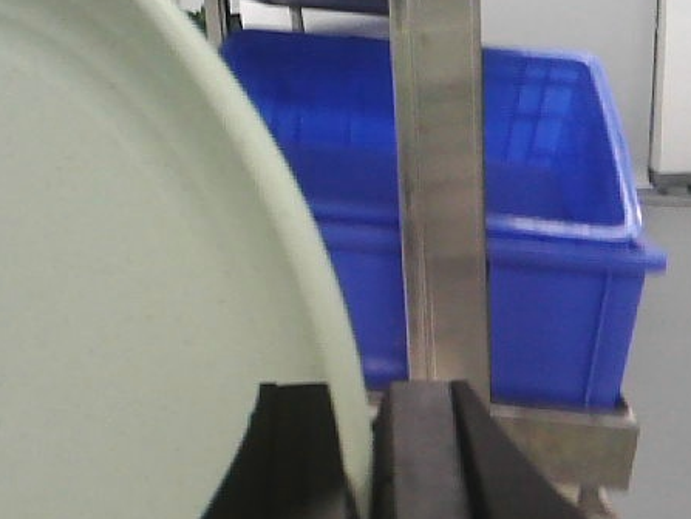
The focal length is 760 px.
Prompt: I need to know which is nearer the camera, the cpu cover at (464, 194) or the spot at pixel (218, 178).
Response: not visible

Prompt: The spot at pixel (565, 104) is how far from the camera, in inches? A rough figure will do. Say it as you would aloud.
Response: thirty-four inches

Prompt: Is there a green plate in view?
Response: yes

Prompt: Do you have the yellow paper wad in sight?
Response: no

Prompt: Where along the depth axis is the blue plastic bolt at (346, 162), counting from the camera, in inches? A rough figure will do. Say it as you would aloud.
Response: blue plastic bolt not found

